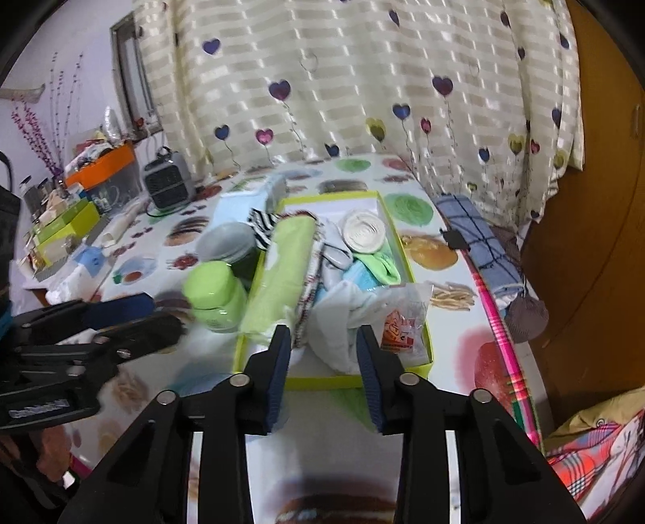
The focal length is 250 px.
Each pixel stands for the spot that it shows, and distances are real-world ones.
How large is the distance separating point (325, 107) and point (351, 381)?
2.098 ft

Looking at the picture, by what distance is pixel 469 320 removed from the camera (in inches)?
8.32

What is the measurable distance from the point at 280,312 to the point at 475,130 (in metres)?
0.738

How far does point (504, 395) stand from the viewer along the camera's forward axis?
0.148m

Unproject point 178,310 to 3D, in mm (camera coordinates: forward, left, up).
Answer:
(269, 176, -50)

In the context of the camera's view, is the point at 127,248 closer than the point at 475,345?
No

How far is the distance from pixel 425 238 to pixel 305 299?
0.697 ft

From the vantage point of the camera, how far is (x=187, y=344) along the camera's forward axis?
0.232 metres

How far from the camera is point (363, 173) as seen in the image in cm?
50.9

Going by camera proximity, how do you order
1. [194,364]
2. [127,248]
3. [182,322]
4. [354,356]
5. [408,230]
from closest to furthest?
[354,356]
[194,364]
[182,322]
[408,230]
[127,248]

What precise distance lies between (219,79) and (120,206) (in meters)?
0.542

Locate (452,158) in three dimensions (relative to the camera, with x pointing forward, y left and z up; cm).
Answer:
(62.4, -40.0, 34.2)

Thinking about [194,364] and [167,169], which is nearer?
[194,364]

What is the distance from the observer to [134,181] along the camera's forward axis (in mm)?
684

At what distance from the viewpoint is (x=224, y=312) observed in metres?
0.217

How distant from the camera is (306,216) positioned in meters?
0.213

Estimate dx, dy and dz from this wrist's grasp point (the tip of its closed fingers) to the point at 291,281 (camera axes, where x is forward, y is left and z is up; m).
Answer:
(0.058, 0.023, 0.028)

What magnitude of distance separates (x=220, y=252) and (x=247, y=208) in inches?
4.08

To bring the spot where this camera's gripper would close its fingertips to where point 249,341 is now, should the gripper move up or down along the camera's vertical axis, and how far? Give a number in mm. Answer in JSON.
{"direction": "down", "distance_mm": 26}

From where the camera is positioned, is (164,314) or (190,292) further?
(190,292)

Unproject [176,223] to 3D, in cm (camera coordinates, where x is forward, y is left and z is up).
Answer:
(44.9, 30.1, 9.7)

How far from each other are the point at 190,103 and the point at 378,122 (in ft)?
1.765

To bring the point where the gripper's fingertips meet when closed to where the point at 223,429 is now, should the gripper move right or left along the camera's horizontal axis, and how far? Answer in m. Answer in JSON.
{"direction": "left", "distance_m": 0.027}

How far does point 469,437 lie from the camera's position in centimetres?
5.3

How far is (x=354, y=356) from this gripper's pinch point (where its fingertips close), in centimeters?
4.9

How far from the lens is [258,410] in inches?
2.64

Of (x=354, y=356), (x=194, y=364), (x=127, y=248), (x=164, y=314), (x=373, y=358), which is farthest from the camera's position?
(x=127, y=248)
